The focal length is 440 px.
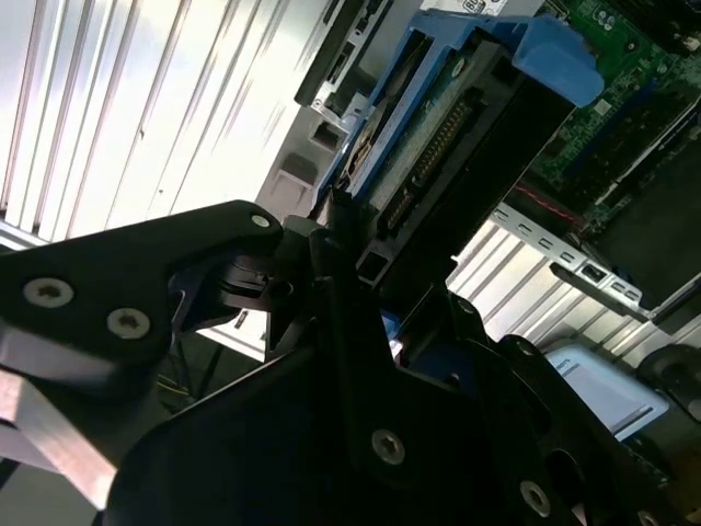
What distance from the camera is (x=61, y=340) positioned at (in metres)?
0.06

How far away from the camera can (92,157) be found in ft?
1.60

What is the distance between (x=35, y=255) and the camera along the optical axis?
2.80 inches

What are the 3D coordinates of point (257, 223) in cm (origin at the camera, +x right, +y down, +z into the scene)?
(-2.2, -0.9, 10.8)

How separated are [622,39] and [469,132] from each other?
1.294 feet

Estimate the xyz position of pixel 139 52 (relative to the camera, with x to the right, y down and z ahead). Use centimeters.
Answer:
(-20.9, -20.9, 43.0)

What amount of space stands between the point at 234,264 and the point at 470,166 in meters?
0.06

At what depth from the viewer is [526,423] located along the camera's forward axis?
3.27 inches

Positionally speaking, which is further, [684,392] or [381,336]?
[684,392]

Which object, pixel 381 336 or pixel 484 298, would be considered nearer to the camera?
pixel 381 336

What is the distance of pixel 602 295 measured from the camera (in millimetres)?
375

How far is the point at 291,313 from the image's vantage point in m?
0.11

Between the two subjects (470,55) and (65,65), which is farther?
(65,65)

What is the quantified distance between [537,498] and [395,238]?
0.07m

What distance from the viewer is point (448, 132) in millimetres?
111

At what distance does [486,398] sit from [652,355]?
2.157ft

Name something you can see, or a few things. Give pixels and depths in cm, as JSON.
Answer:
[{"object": "disk", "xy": [438, 133], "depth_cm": 11.3}]

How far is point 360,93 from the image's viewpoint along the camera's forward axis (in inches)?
10.98
